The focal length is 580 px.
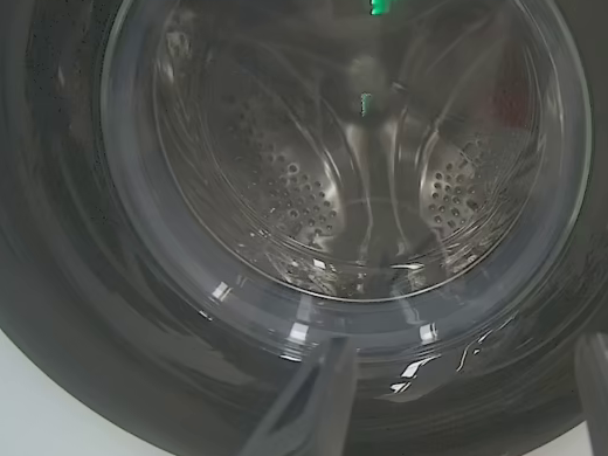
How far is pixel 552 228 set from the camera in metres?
0.363

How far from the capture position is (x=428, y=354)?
41.6cm

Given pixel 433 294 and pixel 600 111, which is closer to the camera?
pixel 600 111

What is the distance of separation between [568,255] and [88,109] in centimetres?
30.7

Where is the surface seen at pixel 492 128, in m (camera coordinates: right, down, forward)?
(0.122, -0.067, 0.362)

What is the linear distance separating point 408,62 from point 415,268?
0.497 feet

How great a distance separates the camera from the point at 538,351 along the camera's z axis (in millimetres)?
371

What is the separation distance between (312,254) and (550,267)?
176mm

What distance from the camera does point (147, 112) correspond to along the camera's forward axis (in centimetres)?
38.9

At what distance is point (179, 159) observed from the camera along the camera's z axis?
40.9 centimetres

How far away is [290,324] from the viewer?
1.447 feet

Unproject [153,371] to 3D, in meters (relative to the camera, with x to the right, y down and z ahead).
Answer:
(-0.096, 0.095, 0.410)

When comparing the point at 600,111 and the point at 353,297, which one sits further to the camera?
the point at 353,297

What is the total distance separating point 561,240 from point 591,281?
1.35 inches

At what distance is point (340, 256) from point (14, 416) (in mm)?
258

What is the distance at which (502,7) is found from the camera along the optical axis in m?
0.319

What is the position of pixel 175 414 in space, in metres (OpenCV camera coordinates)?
(-0.084, 0.128, 0.418)

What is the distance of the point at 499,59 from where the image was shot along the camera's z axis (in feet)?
1.111

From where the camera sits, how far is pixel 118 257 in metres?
0.399

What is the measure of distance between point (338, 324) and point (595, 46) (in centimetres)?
26.8
